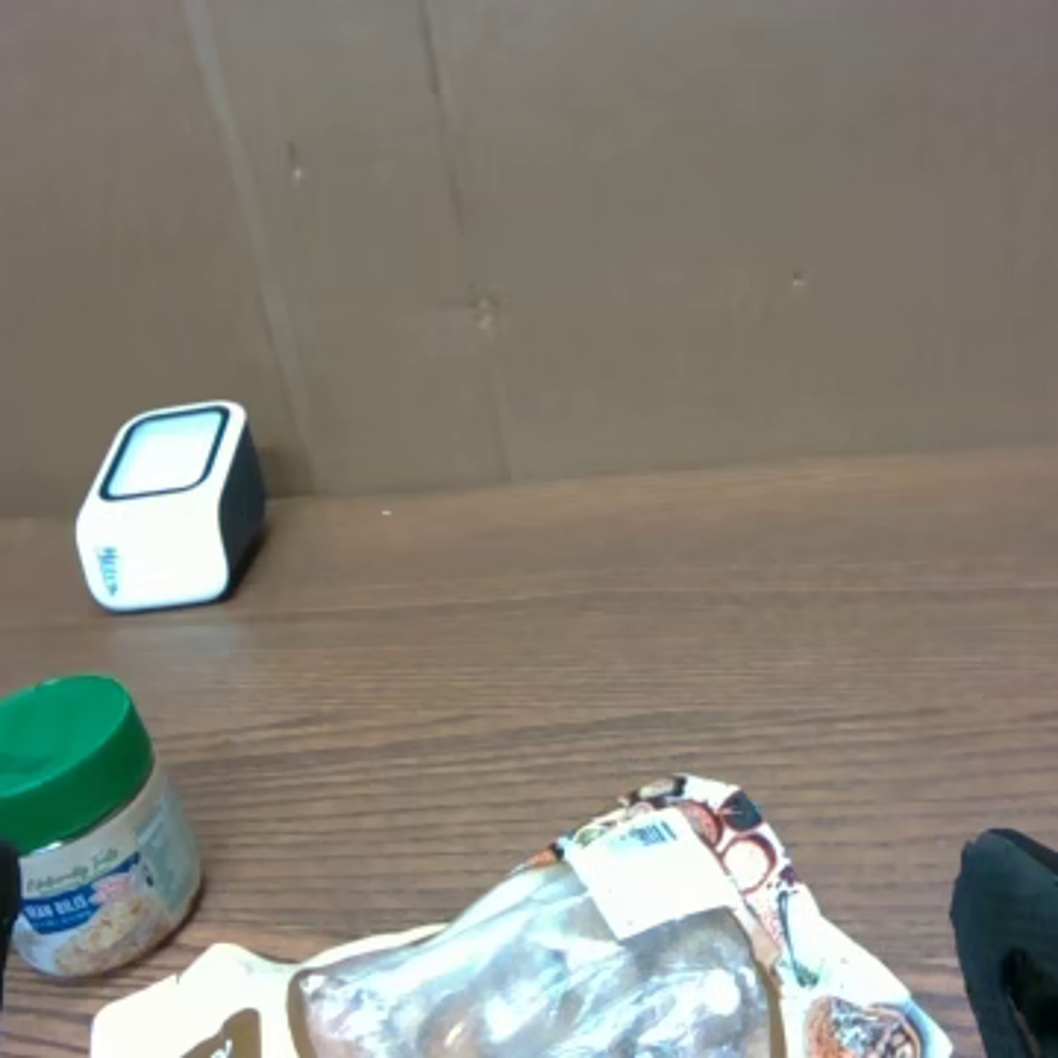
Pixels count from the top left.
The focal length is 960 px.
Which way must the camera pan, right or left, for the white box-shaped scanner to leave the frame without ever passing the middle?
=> Right.
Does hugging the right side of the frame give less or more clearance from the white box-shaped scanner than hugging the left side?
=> More.
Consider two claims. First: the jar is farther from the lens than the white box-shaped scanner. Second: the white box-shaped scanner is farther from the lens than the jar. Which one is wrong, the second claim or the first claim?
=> The first claim.
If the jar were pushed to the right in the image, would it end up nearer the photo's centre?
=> Yes.
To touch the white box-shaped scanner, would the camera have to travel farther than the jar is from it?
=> Yes.
